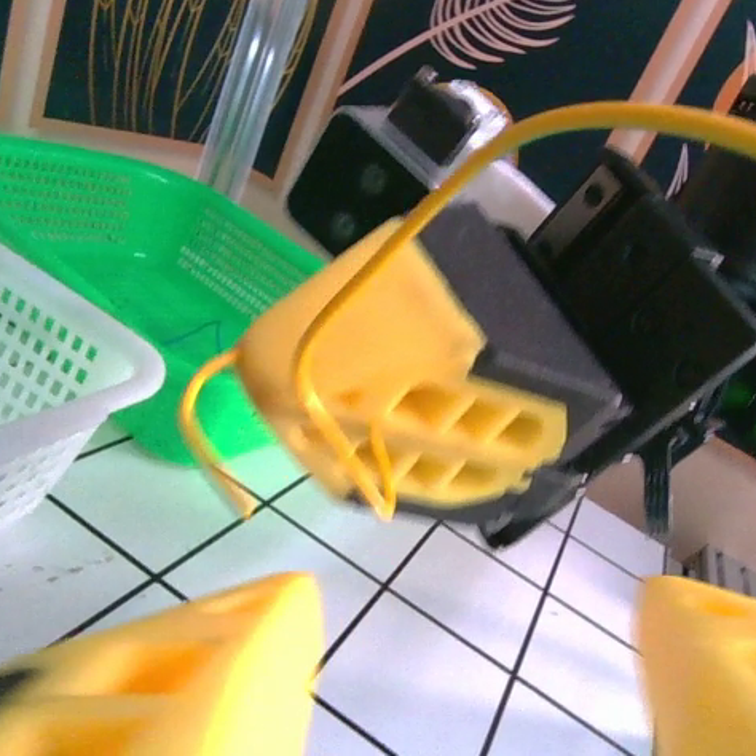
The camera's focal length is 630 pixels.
can u tell if the white basket at (47, 364) is left or right of gripper -> left
what's the forward distance to the white basket at (47, 364) from the fingertips along the gripper's axis
Report lengths in centimeters. No need to be exact. -> 24
